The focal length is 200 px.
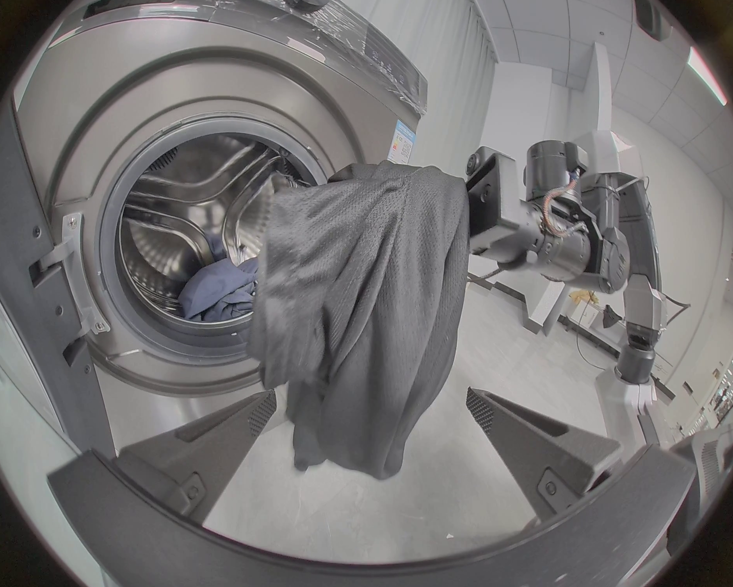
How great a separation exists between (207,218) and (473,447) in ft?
2.931

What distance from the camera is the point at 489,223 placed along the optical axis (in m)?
0.100

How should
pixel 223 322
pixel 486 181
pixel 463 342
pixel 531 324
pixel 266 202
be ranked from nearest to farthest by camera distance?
pixel 486 181 → pixel 223 322 → pixel 266 202 → pixel 463 342 → pixel 531 324

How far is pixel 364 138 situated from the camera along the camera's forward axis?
25.4 centimetres

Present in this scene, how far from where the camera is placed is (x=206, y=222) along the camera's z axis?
1.202 ft

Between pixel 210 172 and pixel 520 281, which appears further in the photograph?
pixel 520 281

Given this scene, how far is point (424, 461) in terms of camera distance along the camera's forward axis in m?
0.394

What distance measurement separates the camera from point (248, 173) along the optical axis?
390mm

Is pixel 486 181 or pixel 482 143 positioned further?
pixel 482 143

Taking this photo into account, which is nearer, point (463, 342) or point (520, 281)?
point (463, 342)

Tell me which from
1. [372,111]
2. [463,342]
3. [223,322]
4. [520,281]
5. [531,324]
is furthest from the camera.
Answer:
[520,281]

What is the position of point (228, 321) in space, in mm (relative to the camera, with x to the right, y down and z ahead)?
(-243, 50, 315)

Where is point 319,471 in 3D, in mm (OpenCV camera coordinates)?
(-97, 370, 332)

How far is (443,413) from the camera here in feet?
1.789

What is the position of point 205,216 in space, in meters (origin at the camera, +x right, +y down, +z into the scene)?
(-0.359, -0.169, 0.361)

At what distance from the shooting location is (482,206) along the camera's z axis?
0.110 m

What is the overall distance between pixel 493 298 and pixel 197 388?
7.605 ft

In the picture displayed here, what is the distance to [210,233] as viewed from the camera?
1.265ft

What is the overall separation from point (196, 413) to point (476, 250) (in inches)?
16.77

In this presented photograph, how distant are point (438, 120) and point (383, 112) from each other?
1363mm

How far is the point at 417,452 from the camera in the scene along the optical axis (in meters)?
0.415

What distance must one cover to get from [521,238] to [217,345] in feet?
1.271

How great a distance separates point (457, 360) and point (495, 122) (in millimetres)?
2556
